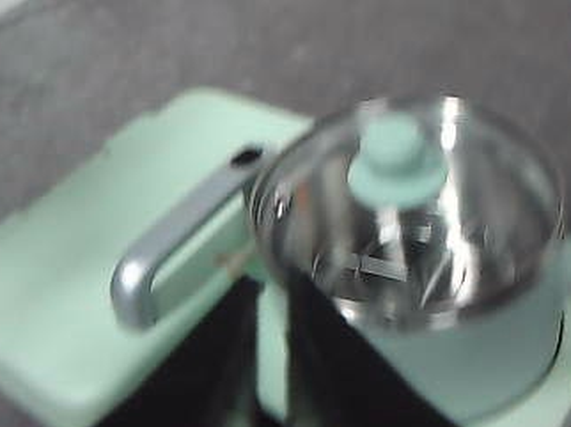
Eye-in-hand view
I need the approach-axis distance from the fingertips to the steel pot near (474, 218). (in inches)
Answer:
It's 10.6 in.
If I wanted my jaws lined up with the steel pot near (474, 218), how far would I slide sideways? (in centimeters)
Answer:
10.8 cm right or so.
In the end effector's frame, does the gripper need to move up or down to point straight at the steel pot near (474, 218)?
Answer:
It's down in the gripper's frame.
